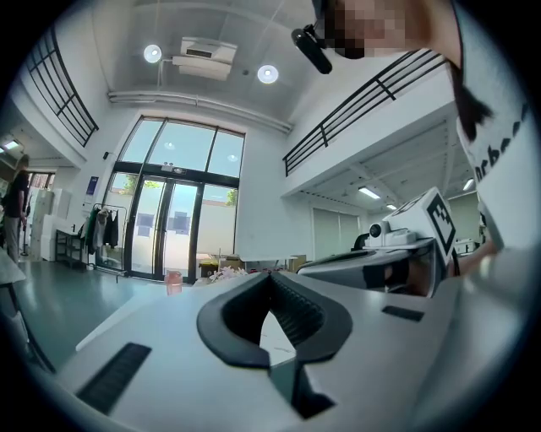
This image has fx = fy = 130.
> Do you have the pink cup in sight?
Yes
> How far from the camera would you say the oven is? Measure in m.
Can't see any oven
> what depth is the point at (195, 169) at
Measure in m.
2.88
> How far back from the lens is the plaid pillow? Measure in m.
Not found
